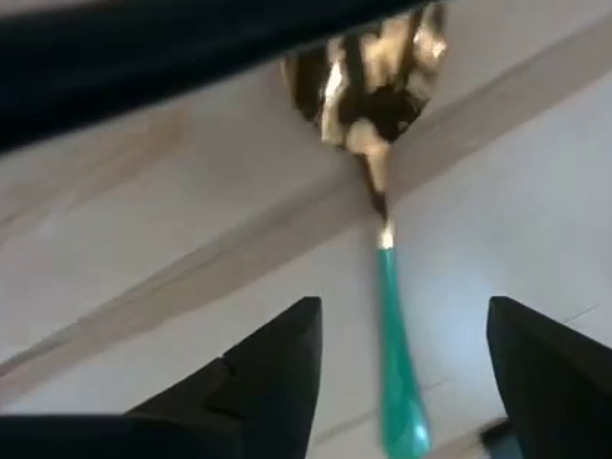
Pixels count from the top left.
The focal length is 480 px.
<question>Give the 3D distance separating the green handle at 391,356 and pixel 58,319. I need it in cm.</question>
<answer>9.5 cm</answer>
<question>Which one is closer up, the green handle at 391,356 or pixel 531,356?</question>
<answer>pixel 531,356</answer>
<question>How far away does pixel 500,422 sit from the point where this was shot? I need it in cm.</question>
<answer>17.7 cm</answer>
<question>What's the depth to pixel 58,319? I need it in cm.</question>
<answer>13.4 cm</answer>
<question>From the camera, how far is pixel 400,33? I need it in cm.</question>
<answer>10.6 cm</answer>
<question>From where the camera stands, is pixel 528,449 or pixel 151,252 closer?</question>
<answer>pixel 528,449</answer>
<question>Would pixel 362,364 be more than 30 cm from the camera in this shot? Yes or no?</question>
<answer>no</answer>
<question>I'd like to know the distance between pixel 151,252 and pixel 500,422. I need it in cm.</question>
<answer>14.2 cm</answer>
